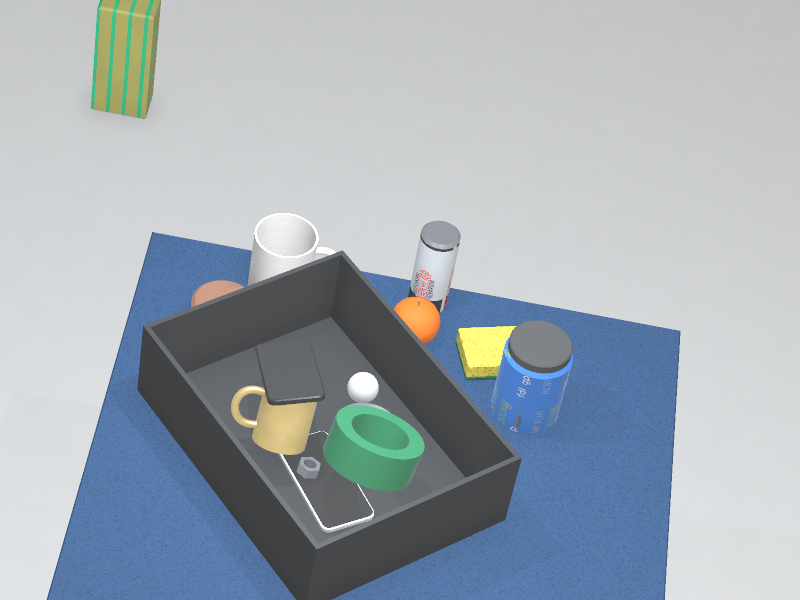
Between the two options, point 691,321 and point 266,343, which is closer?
point 266,343

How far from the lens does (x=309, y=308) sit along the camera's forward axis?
10.545 feet

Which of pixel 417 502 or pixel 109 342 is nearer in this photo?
pixel 417 502

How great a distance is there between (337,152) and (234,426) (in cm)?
158.8

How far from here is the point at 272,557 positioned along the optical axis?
2941 mm

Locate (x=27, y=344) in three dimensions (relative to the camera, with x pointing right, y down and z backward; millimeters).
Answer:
(-638, 76, -4171)

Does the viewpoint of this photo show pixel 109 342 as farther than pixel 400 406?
Yes

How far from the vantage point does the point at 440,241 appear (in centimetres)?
319.7

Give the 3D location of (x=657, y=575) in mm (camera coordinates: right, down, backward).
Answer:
(320, 342, -3027)

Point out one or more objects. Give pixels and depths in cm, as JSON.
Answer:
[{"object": "phone", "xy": [289, 372], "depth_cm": 302.9}, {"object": "mug", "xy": [276, 423], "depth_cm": 301.9}]

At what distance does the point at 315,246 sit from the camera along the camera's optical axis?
3.208 meters

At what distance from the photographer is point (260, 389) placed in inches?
119.15

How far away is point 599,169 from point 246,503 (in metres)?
1.896

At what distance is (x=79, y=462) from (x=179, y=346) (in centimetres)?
96.1

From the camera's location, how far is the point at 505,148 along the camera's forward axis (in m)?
4.695

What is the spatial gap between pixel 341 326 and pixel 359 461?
0.343 m

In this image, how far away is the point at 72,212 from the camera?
4410mm

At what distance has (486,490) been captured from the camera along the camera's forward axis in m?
2.974
